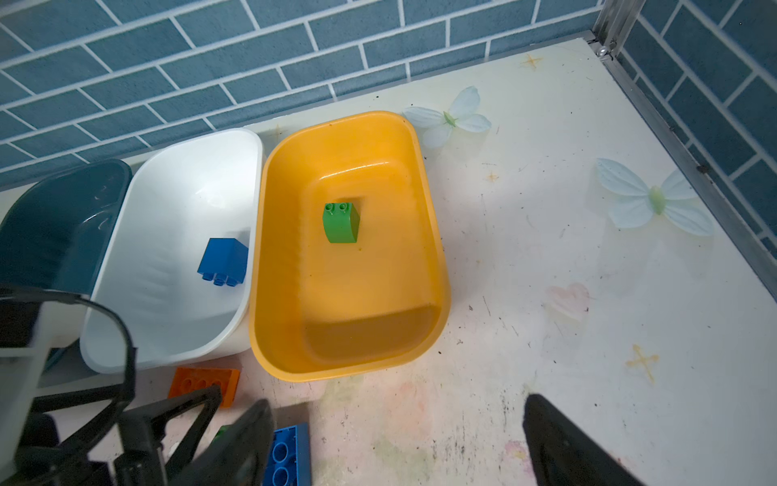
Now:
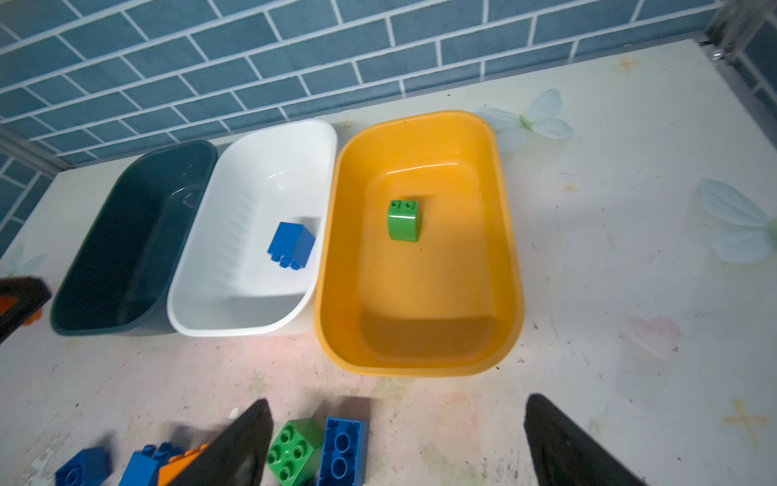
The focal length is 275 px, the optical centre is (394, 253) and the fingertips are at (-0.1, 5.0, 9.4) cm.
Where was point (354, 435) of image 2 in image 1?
[292, 441]
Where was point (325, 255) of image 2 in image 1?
[257, 267]
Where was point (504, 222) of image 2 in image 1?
[429, 215]
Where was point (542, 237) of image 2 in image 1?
[470, 225]
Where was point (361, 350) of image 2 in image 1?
[306, 358]
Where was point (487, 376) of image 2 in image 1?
[430, 362]
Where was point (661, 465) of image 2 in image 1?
[583, 413]
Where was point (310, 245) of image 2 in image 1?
[246, 259]
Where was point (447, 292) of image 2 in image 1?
[387, 287]
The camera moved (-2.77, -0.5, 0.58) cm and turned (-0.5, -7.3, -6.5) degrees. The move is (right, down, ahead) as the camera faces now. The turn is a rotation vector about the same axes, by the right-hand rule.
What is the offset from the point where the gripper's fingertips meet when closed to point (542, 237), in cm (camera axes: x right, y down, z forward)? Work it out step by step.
Match in image 1: (470, 225)
Lens distortion: small
Without the rotation = (470, 225) rotated by (0.5, 7.3, 6.5) degrees = (512, 232)
Disparity in x = 512 - 542 = -30 px
Pixels from centre = 512 - 394 = 118 px
Depth = (focal length · move right - pixels from centre · move ahead) / disparity = (275 · (-2.77) - 118 · 0.58) / (-30) = (-761.75 - 68.44) / (-30) = -830.19 / (-30) = 27.7 cm
Right of the camera ≈ 14.8 cm
Down from the camera ≈ -1.5 cm
From the fingertips = (right, down, depth) - fingertips = (14.8, -1.5, 27.7) - (-0.1, 5.0, 9.4) = (14.9, -6.5, 18.3) cm
Between the fingers? no
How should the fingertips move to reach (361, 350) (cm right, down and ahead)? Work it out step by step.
Match in image 1: (306, 358)
Lens distortion: small
Without the rotation = (306, 358) rotated by (0.5, 7.3, 6.5) degrees = (333, 343)
Disparity in x = 333 - 361 = -28 px
Pixels from centre = 333 - 394 = -61 px
Depth = (focal length · move right - pixels from centre · move ahead) / disparity = (275 · (-2.77) - (-61) · 0.58) / (-28) = (-761.75 - (-35.38)) / (-28) = -726.37 / (-28) = 25.9 cm
Right of the camera ≈ -3.2 cm
Down from the camera ≈ 8.6 cm
From the fingertips = (right, down, depth) - fingertips = (-3.2, 8.6, 25.9) - (-0.1, 5.0, 9.4) = (-3.1, 3.6, 16.5) cm
Between the fingers? no
